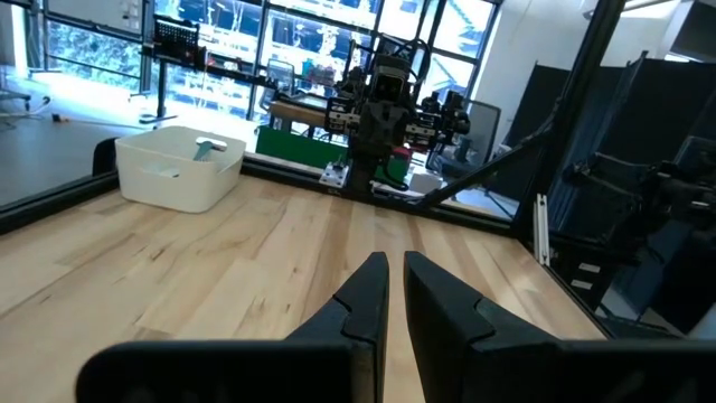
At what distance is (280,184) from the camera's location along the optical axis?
74.5 centimetres

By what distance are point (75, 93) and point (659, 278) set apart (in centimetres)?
582.9

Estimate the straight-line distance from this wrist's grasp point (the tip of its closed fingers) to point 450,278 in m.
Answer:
0.026

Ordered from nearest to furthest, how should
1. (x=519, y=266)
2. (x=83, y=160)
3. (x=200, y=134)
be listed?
(x=519, y=266) → (x=200, y=134) → (x=83, y=160)

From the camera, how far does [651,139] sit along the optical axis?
253.3cm

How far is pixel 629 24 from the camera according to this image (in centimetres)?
368.1

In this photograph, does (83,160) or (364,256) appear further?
(83,160)

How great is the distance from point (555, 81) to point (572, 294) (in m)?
3.829

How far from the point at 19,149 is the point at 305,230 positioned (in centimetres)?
332.1

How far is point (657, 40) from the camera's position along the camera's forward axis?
343.4 centimetres

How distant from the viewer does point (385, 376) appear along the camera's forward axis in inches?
12.61

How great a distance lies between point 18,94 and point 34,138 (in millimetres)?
848

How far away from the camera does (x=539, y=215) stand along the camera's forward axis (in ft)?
2.406

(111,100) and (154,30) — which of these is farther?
(111,100)

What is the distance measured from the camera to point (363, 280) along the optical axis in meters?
0.084

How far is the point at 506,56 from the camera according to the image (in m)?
4.140

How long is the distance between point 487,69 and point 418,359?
4.624 m

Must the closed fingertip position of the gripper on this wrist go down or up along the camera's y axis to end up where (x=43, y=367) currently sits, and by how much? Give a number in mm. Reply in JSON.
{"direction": "down", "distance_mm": 95}

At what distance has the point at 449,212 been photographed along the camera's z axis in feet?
2.557

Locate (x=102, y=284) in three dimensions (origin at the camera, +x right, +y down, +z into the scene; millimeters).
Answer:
(-248, 76, 343)

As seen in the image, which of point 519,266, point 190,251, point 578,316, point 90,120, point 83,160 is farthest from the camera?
point 90,120

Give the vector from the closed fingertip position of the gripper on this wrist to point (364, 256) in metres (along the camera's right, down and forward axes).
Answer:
(-0.006, 0.056, 0.421)

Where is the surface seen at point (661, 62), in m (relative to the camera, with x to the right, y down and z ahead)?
(2.195, -1.047, 2.622)

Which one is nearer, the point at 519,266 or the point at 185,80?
the point at 519,266

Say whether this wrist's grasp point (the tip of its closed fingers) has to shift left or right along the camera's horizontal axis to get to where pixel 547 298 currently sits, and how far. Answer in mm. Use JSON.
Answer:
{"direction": "right", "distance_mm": 272}

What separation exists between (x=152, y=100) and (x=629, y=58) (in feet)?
17.149

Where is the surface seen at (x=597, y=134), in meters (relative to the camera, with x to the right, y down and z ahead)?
(2.010, -0.599, 3.053)
